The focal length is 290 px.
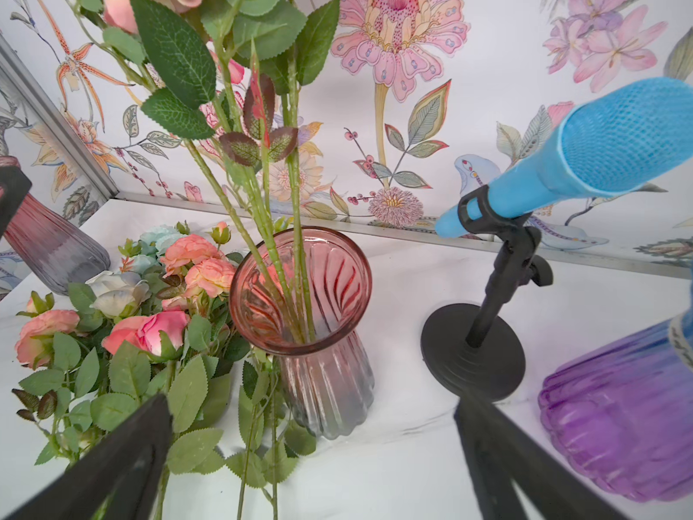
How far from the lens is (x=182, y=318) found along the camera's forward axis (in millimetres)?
337

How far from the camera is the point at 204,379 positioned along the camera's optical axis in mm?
301

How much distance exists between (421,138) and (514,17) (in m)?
0.143

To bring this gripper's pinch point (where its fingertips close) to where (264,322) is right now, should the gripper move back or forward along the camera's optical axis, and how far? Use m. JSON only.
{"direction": "forward", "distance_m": 0.111}

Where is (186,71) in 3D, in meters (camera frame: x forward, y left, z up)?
(0.144, 0.087, 0.095)

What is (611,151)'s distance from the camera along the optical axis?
0.152 m

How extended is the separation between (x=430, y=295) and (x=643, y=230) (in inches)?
11.30

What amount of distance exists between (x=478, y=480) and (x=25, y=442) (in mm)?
543

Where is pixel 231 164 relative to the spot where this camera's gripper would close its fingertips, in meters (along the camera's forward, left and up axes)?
(0.088, 0.066, 0.107)

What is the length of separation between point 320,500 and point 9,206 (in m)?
0.349

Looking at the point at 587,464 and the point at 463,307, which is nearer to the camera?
the point at 587,464

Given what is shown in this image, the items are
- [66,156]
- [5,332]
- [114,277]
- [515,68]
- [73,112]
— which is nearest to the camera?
[515,68]

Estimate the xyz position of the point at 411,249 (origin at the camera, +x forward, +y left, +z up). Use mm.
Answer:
(490, -102, 17)

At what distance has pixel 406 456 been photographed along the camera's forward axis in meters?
0.319

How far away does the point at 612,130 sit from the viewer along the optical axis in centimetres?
15.0

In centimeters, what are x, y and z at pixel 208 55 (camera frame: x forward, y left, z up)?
(15.2, 7.8, 10.8)

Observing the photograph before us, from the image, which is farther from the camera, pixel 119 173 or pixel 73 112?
pixel 119 173

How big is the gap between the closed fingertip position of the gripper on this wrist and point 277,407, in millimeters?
278

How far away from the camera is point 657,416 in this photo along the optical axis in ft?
0.756

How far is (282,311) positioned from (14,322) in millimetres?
586

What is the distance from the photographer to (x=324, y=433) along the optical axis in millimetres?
302

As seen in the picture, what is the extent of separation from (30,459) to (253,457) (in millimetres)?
297

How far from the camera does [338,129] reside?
16.88 inches

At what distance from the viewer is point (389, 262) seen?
474 mm

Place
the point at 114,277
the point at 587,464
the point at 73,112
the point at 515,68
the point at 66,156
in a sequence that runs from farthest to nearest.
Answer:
the point at 66,156 → the point at 73,112 → the point at 114,277 → the point at 515,68 → the point at 587,464

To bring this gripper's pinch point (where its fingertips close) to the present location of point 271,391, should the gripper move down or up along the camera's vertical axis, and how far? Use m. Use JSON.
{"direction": "down", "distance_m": 0.098}

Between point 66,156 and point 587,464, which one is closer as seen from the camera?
point 587,464
